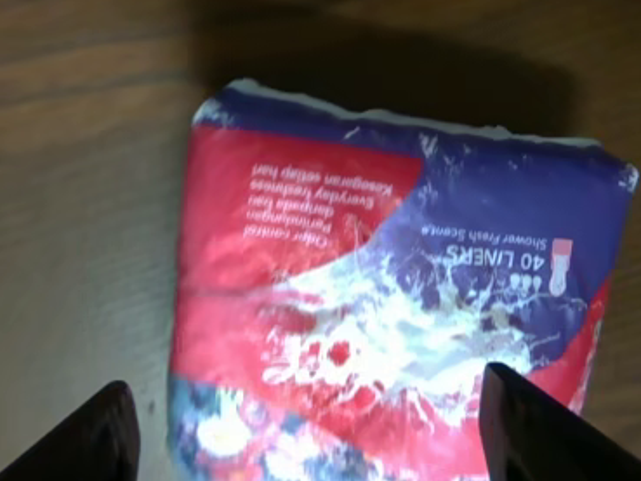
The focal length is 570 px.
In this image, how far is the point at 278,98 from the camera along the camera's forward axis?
0.508 ft

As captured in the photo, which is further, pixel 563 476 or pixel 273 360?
pixel 273 360

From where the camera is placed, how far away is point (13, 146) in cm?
19.4

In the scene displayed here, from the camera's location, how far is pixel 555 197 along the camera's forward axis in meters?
0.160

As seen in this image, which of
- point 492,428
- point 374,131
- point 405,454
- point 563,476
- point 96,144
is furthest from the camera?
point 96,144

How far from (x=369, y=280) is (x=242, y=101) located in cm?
6.0

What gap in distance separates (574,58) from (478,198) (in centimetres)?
9.3

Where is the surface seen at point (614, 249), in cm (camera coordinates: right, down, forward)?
(8.6, 0.2, 16.9)

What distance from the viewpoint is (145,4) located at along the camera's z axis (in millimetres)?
188

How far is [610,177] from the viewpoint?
163 mm

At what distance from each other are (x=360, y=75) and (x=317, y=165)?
69mm

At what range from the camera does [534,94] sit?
212mm

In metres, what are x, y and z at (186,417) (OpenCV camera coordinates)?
(-0.039, 0.052, 0.165)

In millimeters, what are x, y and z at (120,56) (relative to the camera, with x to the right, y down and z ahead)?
(-70, -64, 191)

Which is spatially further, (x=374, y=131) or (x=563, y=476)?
(x=374, y=131)

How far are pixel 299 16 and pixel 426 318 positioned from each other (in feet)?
0.369

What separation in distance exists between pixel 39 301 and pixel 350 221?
0.130 metres

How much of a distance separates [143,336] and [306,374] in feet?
0.274

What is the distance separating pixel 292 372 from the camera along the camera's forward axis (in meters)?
0.162

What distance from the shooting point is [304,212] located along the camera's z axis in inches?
5.94

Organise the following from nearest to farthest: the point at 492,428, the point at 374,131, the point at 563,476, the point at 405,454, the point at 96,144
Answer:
the point at 563,476
the point at 492,428
the point at 374,131
the point at 405,454
the point at 96,144

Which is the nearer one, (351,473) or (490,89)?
(351,473)

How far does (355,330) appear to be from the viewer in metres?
0.161
